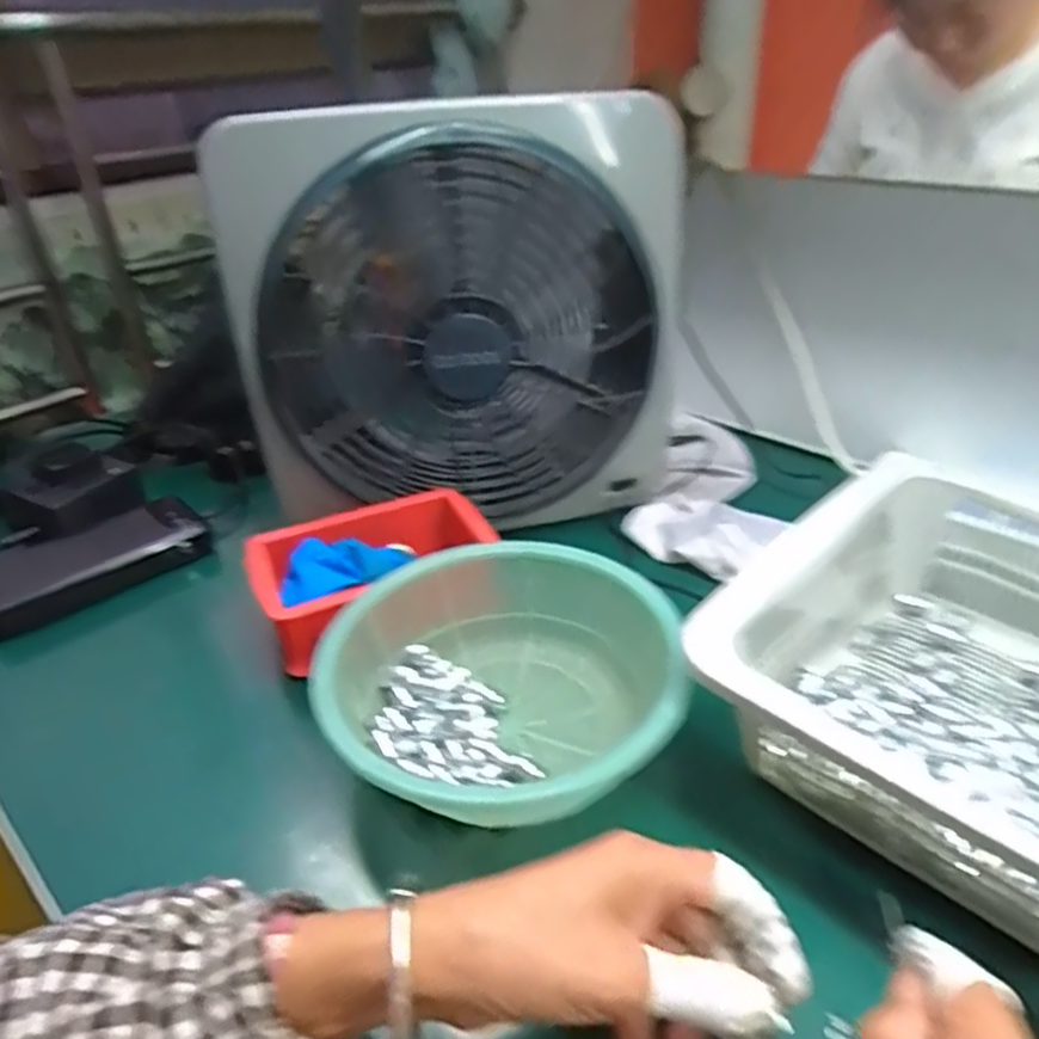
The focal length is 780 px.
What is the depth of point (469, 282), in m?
0.497
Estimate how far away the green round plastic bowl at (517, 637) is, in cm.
41.9
